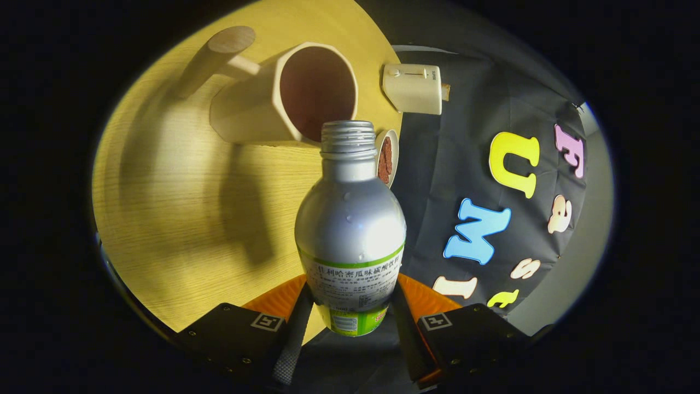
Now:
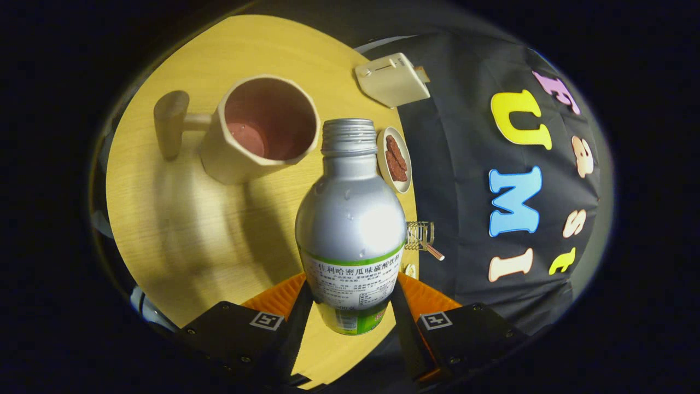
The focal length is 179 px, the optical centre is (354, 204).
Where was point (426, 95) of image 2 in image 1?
[438, 112]
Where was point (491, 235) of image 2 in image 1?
[444, 255]
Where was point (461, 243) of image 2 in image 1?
[414, 254]
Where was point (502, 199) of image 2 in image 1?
[465, 227]
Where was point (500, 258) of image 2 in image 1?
[445, 278]
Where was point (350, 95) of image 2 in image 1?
[370, 88]
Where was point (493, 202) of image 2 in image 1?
[456, 227]
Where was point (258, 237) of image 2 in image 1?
[238, 205]
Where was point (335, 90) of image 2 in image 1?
[360, 81]
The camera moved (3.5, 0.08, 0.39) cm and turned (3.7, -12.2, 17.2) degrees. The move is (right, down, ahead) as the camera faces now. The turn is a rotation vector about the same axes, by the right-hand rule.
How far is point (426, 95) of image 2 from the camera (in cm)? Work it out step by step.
Match in image 1: (438, 112)
Lens distortion: too large to triangulate
Depth by eye ≈ 45.6 cm
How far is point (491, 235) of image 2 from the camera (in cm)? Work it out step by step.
Match in image 1: (444, 255)
Lens distortion: too large to triangulate
Depth by eye ≈ 61.1 cm
